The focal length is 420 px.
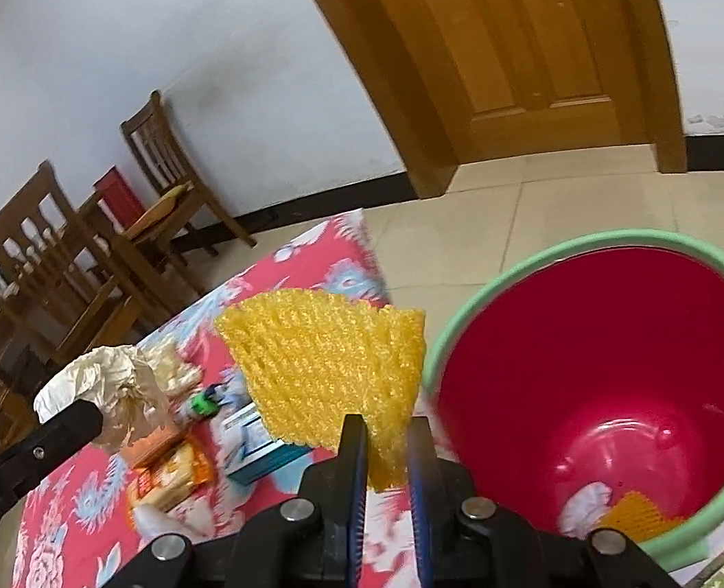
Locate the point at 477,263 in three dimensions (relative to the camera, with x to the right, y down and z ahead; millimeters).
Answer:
(332, -89, 1180)

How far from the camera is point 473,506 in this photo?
73 millimetres

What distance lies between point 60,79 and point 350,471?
2791mm

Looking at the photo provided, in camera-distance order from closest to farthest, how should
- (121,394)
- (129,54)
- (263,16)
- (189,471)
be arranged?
(121,394) → (189,471) → (263,16) → (129,54)

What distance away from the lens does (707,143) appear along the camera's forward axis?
889 mm

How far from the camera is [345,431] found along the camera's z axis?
0.349 feet

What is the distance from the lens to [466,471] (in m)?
0.089

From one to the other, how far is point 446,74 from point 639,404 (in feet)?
4.445

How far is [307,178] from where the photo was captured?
1752mm

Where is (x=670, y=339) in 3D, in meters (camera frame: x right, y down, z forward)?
(0.267, 0.035, 0.294)

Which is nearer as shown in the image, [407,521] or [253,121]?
[407,521]

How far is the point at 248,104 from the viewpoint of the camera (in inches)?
61.33

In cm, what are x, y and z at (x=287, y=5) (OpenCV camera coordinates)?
(-26.3, -98.0, 117.0)

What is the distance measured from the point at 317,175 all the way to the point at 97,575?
64.83 inches

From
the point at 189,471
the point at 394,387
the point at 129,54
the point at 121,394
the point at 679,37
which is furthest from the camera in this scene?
the point at 129,54

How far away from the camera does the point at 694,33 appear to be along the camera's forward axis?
69.3 centimetres

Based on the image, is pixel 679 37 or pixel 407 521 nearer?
pixel 407 521

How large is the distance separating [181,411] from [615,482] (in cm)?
44.7

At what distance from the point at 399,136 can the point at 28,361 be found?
2014mm

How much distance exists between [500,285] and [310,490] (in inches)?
10.67

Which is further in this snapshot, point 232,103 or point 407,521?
point 232,103

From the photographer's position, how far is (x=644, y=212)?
980 millimetres

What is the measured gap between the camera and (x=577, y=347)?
0.355m
